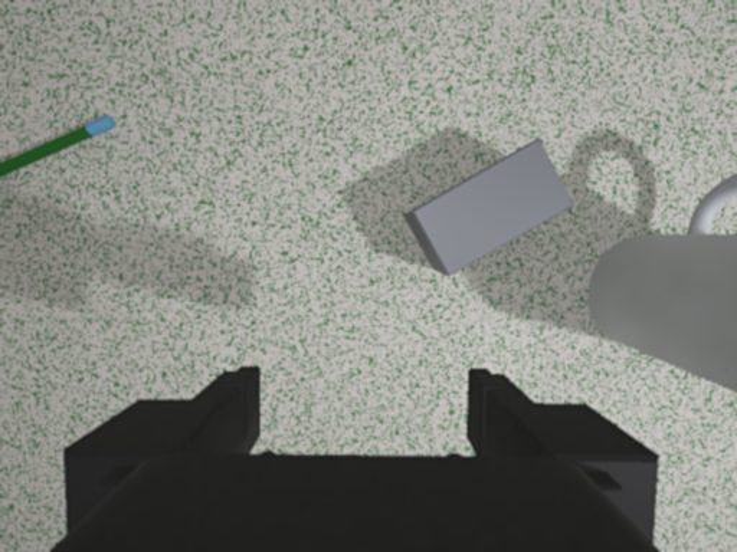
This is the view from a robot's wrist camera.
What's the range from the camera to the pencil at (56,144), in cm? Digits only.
23.4
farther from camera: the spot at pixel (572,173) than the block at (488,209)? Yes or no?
yes
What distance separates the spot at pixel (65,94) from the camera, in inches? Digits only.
9.4
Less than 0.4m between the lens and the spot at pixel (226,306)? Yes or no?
yes
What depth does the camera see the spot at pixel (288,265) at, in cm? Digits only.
25.0
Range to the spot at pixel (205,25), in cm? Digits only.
23.5
